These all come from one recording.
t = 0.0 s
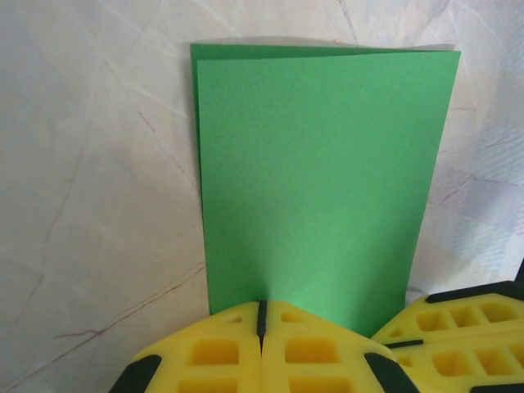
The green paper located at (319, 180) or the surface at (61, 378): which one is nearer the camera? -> The surface at (61, 378).
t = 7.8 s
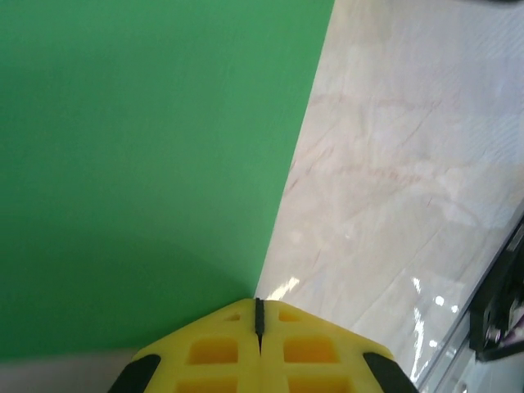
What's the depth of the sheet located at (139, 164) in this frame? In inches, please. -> 2.6 inches.
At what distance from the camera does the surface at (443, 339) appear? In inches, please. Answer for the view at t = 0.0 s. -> 4.6 inches.
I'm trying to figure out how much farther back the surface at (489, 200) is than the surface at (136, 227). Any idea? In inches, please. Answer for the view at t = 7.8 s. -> 6.6 inches.
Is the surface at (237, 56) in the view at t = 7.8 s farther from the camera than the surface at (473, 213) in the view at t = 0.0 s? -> No.
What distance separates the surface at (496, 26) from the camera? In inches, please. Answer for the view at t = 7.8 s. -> 7.2 inches.
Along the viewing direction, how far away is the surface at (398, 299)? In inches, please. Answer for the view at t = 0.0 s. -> 6.0 inches.
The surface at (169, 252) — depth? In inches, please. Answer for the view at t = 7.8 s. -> 2.9 inches.
